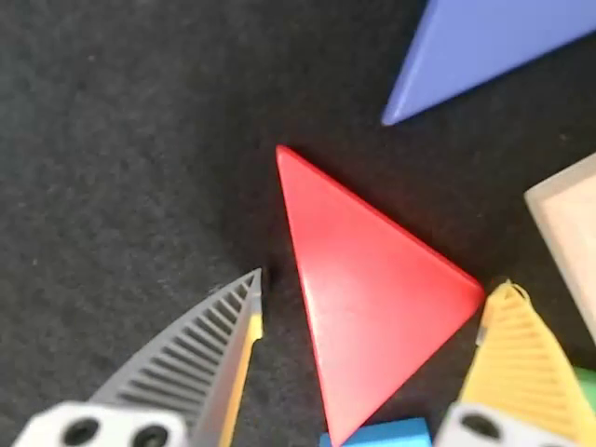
**Question:** distance camera the red triangle near (368, 290)
Roughly is fine.
**Answer:** Around 0.11 m.

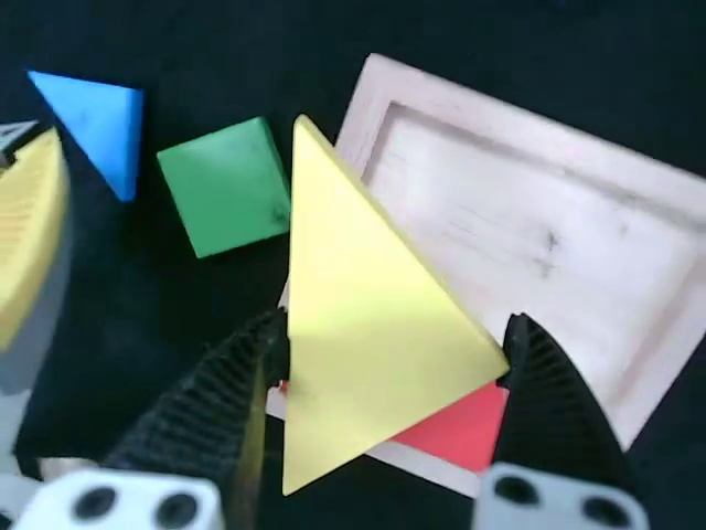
**Question:** distance camera the large yellow triangle near (364, 331)
Roughly is fine.
**Answer:** Around 0.12 m.

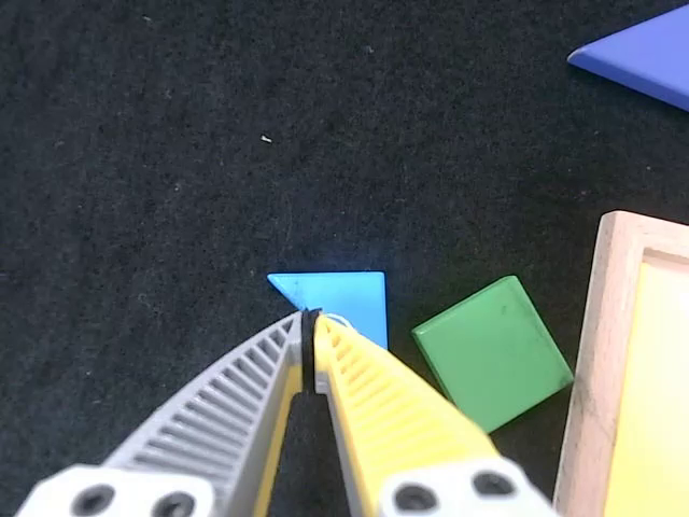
**Question:** distance camera the blue triangle near (345, 299)
Roughly is fine.
**Answer:** Around 0.14 m.

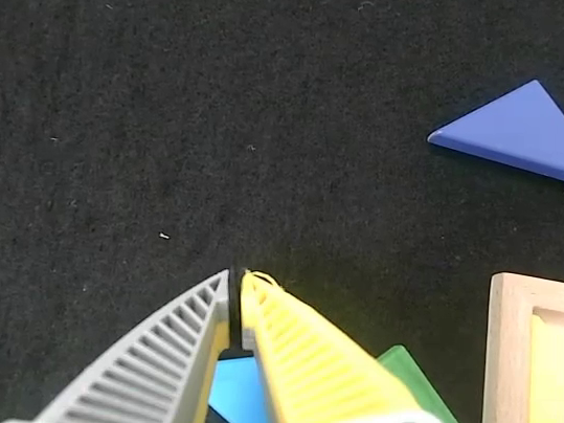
**Question:** distance camera the spot at (114, 50)
Roughly is fine.
**Answer:** Around 0.18 m.

